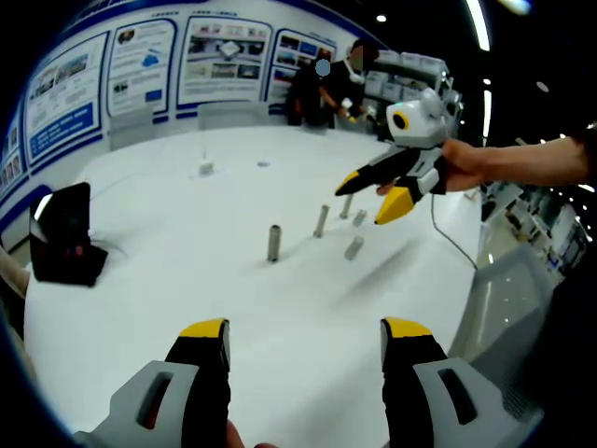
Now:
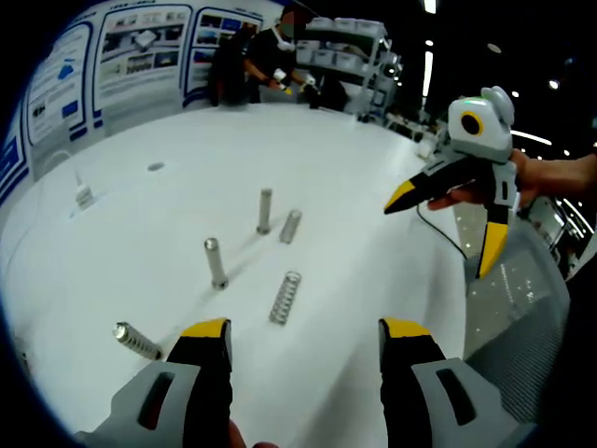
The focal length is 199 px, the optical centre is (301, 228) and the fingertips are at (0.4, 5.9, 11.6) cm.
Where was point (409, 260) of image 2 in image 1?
[424, 269]
